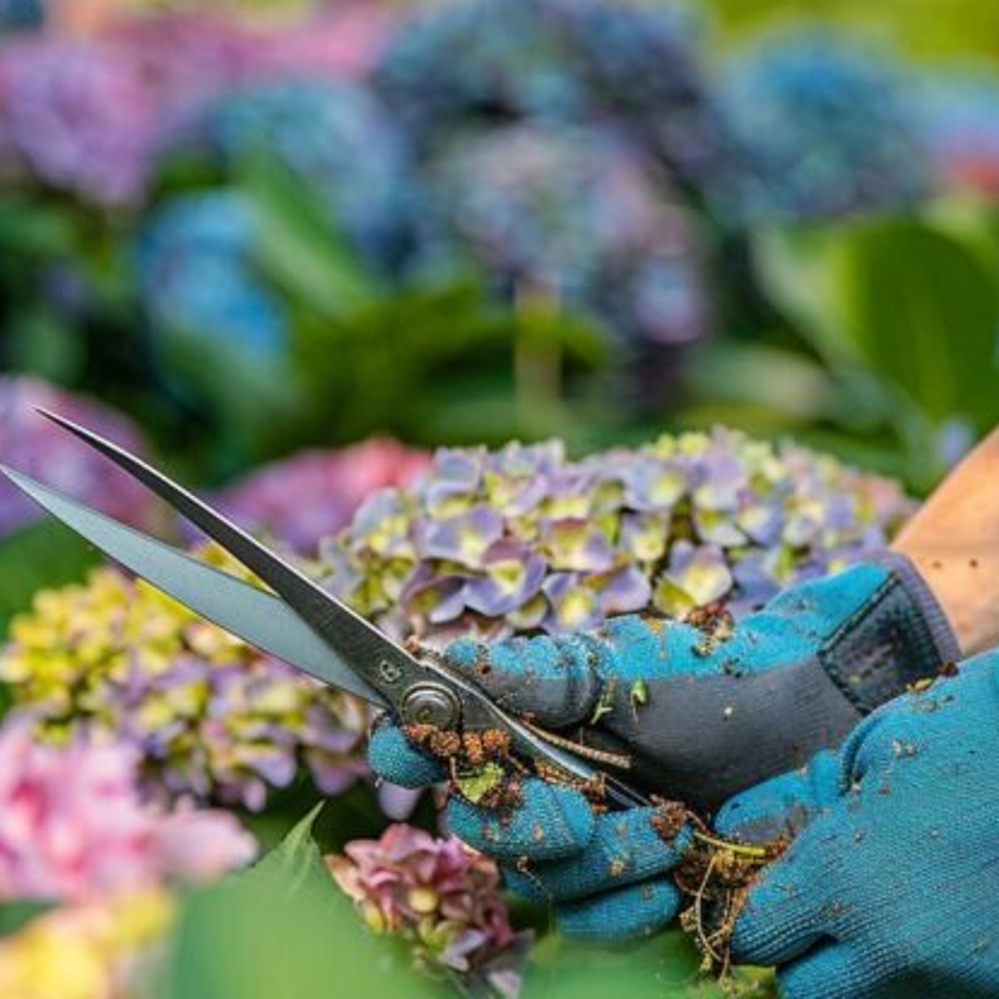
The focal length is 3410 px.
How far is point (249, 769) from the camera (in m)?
1.293
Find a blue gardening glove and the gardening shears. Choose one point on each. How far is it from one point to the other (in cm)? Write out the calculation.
Blue gardening glove: at (680, 730), depth ~ 122.1 cm
Gardening shears: at (311, 627), depth ~ 117.8 cm
Gap in the image plane ~ 13.4 cm
Depth gap = 122.1 - 117.8 = 4.3 cm
Total distance = sqrt(gap in the image plane**2 + depth gap**2) = sqrt(13.4**2 + 4.3**2) = 14.1 cm
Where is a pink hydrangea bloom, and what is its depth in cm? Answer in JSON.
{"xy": [10, 829], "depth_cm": 94.6}
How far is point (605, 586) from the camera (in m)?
1.293
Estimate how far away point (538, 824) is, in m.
1.158
